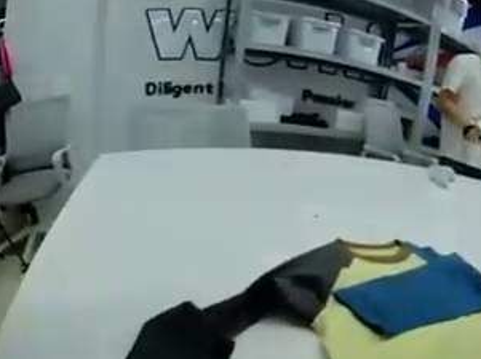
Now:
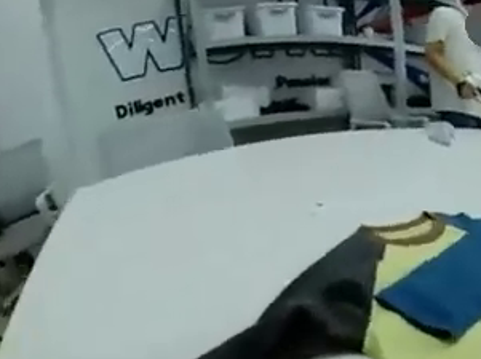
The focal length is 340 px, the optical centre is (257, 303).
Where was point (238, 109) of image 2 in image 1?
[261, 112]
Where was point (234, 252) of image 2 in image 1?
[229, 238]
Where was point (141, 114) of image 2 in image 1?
[169, 95]
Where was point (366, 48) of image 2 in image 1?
[396, 82]
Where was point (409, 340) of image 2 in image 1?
[351, 329]
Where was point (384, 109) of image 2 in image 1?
[398, 142]
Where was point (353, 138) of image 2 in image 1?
[361, 163]
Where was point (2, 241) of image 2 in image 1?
[9, 188]
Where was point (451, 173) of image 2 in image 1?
[436, 213]
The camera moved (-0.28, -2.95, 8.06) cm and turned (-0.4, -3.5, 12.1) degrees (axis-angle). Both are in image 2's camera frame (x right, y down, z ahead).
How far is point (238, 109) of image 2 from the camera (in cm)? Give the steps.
In image 1: (261, 112)
Lens distortion: too large to triangulate
Depth: about 187.9 cm
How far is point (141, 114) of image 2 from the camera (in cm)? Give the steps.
In image 1: (169, 95)
Lens distortion: too large to triangulate
Depth: about 215.3 cm
